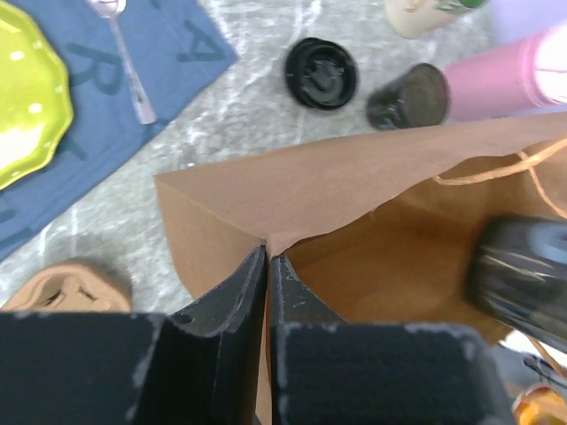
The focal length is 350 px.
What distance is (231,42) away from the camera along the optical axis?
43.6cm

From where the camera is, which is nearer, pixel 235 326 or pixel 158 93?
pixel 235 326

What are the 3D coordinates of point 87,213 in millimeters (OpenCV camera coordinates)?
(-219, -1, 387)

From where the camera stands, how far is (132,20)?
0.39 metres

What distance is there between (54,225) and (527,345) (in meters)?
0.59

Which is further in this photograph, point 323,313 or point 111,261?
point 111,261

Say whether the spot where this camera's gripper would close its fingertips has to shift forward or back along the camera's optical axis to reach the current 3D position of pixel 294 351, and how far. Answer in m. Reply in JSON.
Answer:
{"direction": "back", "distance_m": 0.118}

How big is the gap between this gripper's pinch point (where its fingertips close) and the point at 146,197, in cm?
30.7

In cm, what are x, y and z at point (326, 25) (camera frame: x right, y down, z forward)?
(6.3, -26.9, 48.9)

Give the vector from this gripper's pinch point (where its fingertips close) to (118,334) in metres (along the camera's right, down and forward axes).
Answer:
(-0.010, -0.006, -0.117)

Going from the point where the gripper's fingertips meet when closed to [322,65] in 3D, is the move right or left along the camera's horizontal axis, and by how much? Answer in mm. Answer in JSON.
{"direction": "right", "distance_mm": 59}

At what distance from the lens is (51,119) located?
0.35 m

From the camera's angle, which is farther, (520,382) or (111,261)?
(520,382)

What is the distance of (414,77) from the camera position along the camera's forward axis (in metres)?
0.45

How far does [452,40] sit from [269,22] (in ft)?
1.12

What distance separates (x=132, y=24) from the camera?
1.265 ft

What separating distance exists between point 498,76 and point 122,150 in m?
0.52

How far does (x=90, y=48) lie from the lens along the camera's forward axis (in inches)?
14.59

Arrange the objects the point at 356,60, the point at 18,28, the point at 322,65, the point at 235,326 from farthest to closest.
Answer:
the point at 356,60, the point at 322,65, the point at 18,28, the point at 235,326

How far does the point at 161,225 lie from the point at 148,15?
0.24 m

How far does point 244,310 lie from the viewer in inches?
3.23

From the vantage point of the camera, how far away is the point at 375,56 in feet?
1.73

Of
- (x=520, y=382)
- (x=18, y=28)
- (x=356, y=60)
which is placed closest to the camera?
(x=18, y=28)

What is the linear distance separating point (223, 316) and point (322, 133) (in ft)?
1.49

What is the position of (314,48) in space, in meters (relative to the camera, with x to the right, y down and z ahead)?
(0.041, -0.215, 0.444)

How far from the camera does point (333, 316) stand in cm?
7.7

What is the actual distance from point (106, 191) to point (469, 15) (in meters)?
0.66
